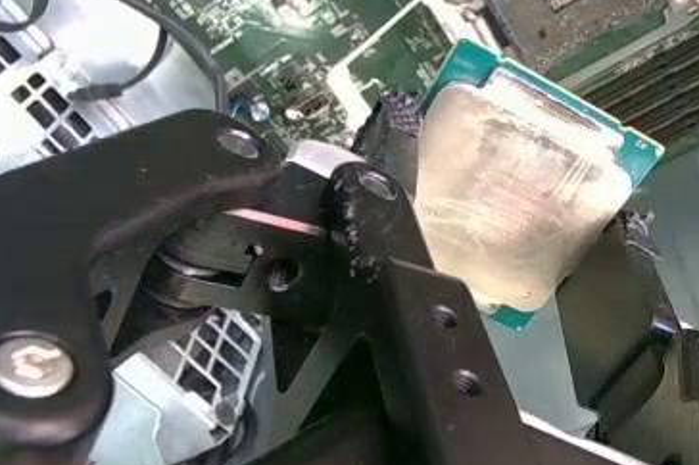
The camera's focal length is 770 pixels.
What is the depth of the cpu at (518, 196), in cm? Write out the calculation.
Physical span: about 4.0 cm
Endpoints: (419, 139), (594, 240)
Apparent span = sqrt((594 - 419)^2 + (240 - 139)^2) = 202 px
Depth = focal length * physical span / apparent span = 770 * 4.0 / 202 = 15.2 cm
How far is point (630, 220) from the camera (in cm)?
15.1
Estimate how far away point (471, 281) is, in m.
0.156
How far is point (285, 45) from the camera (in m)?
0.304
